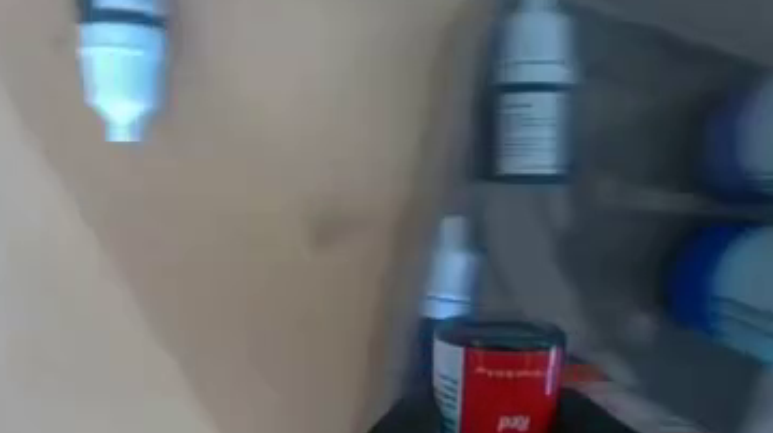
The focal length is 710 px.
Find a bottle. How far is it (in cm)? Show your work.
Location: (110, 16)
Edge pixels: (79, 31), (165, 28)
Apparent size = sqrt((165 - 79)^2 + (31 - 28)^2) = 86 px
Real size: about 1.8 cm
Depth = focal length * real size / apparent size = 710 * 1.8 / 86 = 14.9 cm
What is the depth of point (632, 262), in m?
0.203
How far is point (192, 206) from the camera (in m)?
0.176
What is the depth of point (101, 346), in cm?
17.8
